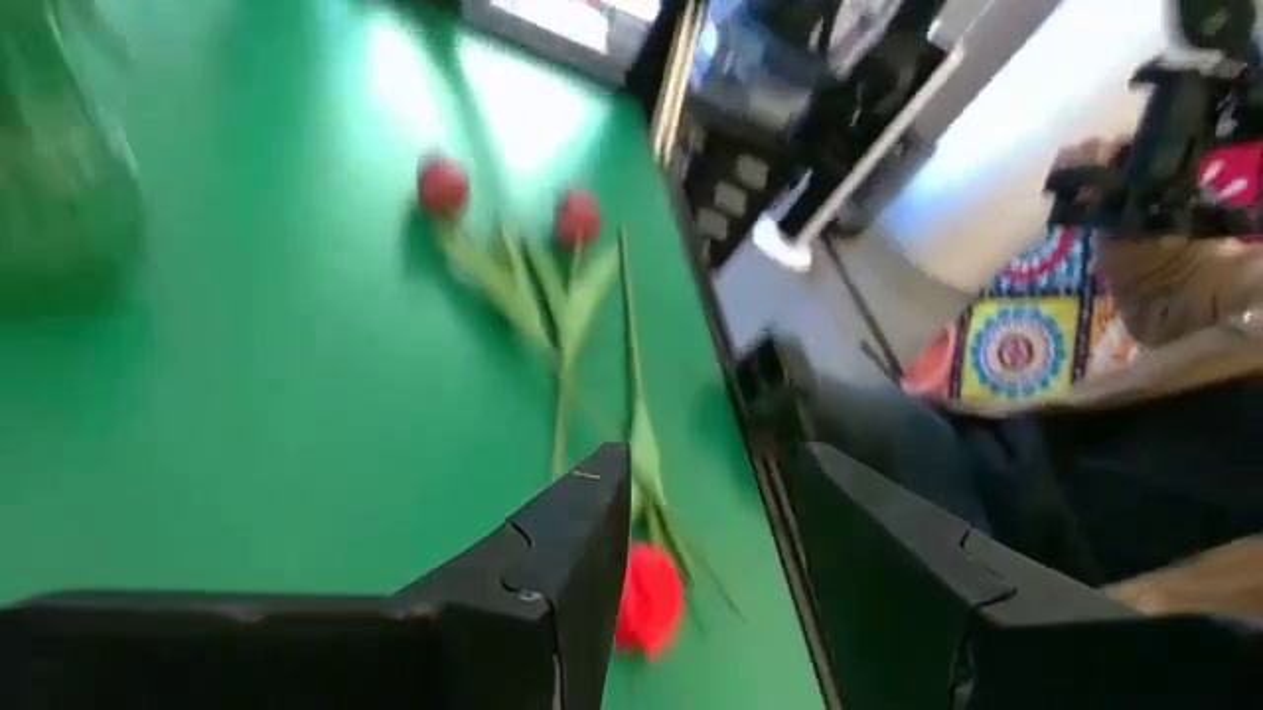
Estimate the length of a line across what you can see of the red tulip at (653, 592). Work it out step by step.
Actual size ≈ 4.6 cm
Edges: (643, 652), (661, 549)
Apparent size = √((661 − 643)² + (652 − 549)²) = 105 px
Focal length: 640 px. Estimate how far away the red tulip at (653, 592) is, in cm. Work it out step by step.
Distance = focal length × actual size ÷ apparent size = 640 × 4.6 ÷ 105 = 28.0 cm
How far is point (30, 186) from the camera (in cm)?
22.2
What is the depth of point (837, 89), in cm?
77.6
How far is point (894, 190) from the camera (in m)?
3.015
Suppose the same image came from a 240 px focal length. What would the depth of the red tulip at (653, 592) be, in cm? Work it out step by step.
Distance = focal length × actual size ÷ apparent size = 240 × 4.6 ÷ 105 = 10.5 cm
